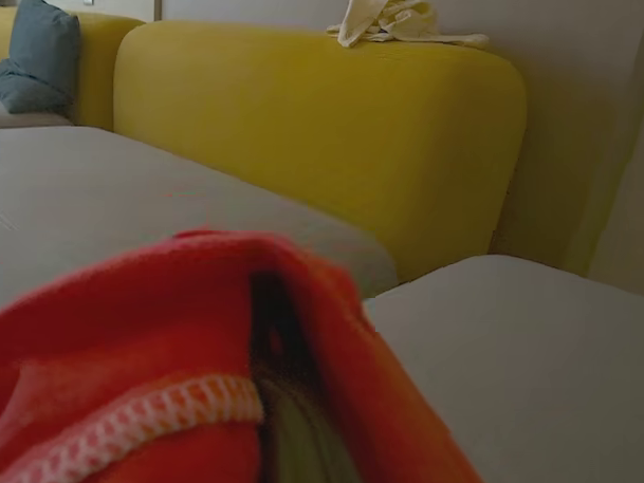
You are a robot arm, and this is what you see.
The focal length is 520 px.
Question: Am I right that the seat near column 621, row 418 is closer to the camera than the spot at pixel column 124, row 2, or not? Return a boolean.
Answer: true

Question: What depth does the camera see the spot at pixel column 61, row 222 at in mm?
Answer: around 750 mm

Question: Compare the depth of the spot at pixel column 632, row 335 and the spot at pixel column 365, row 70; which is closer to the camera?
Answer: the spot at pixel column 632, row 335

